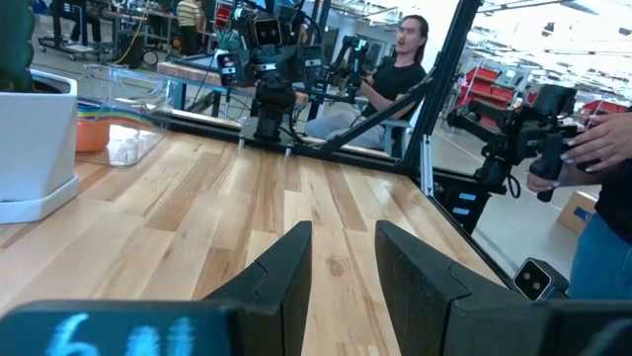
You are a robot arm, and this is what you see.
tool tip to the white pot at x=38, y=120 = 14.0 inches.
